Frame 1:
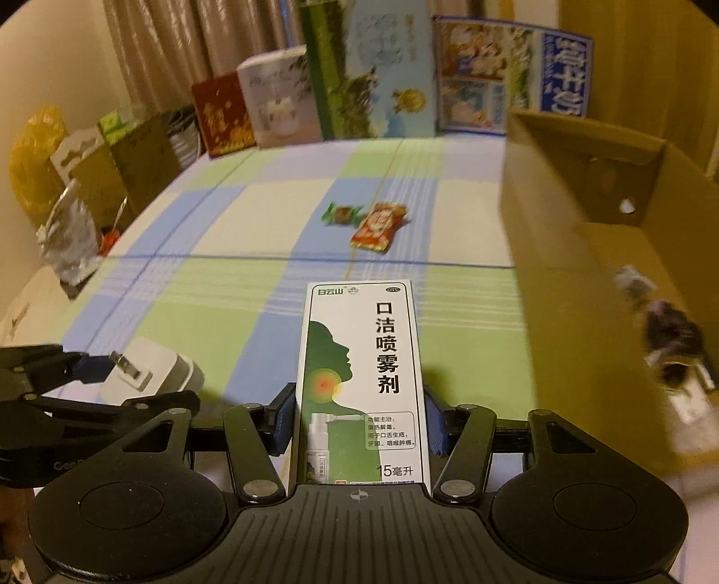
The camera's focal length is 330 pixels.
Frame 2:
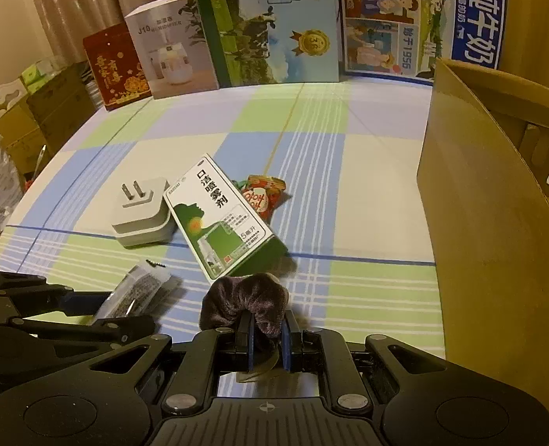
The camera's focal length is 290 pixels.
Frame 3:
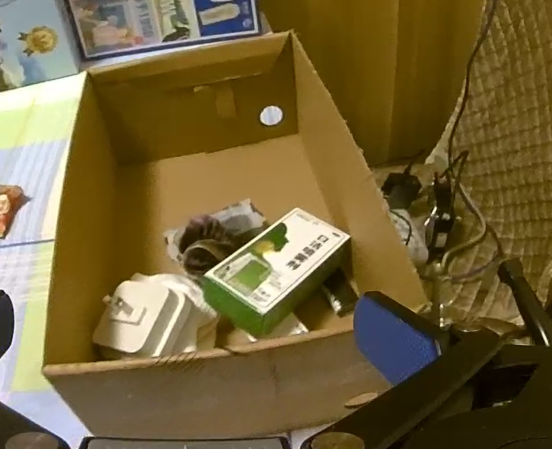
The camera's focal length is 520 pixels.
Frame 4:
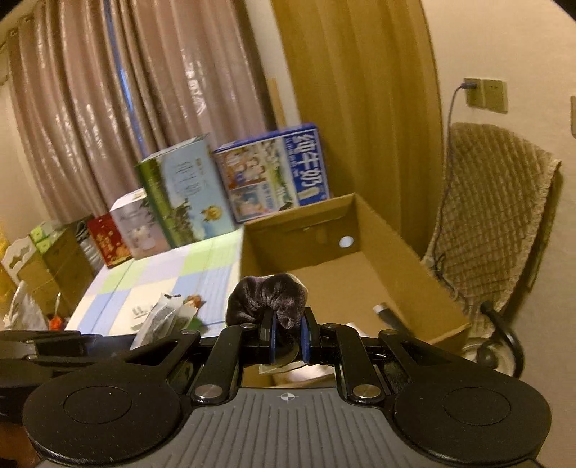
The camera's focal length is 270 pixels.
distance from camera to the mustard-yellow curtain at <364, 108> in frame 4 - 70.3 centimeters
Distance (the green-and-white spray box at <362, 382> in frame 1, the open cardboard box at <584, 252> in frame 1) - 11.9 centimeters
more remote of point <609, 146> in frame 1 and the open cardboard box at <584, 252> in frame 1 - point <609, 146> in frame 1
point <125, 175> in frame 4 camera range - 144.3 centimeters
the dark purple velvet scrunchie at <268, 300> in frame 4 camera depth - 13.4 centimeters
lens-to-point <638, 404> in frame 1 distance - 8.1 centimeters
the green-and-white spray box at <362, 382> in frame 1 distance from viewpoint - 12.7 centimeters
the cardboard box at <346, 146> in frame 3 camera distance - 38.0 centimeters
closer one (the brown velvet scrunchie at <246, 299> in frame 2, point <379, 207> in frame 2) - the brown velvet scrunchie at <246, 299> in frame 2
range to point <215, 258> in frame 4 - 64.2 centimeters
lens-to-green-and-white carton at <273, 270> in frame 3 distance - 37.9 centimeters
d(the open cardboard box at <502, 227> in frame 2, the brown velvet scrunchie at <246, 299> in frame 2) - 12.6 centimeters
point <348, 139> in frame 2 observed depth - 31.9 centimeters
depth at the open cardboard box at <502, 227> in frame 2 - 10.2 centimeters
